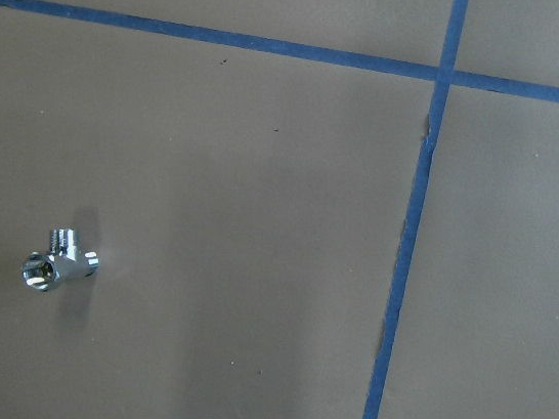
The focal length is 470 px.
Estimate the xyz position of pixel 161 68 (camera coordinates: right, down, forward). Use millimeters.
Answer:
(-89, -107, 363)

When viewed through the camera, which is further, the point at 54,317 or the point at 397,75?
the point at 54,317

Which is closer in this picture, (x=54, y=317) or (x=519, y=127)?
(x=519, y=127)

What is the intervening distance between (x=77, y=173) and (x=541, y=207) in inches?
13.49

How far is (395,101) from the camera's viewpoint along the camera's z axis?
338 millimetres

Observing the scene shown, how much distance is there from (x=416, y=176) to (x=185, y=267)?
0.600 feet

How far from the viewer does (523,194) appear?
32.5 centimetres

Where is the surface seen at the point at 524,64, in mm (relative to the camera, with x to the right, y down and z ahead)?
(171, -102, 325)

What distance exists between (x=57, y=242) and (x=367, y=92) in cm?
24.3

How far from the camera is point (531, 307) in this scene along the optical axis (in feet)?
1.062

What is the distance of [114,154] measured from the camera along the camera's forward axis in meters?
0.368

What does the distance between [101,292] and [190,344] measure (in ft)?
0.263

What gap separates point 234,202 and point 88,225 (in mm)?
117

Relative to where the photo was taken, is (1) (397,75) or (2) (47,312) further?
(2) (47,312)

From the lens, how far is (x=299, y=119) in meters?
0.348

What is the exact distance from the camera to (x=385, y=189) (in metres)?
0.338

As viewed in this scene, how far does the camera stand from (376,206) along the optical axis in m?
0.339

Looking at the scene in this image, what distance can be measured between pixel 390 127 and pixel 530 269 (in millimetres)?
140

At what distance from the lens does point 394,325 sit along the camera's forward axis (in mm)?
337

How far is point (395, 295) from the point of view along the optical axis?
33.7cm

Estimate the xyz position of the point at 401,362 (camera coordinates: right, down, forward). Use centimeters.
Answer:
(8.8, 11.0, 33.6)
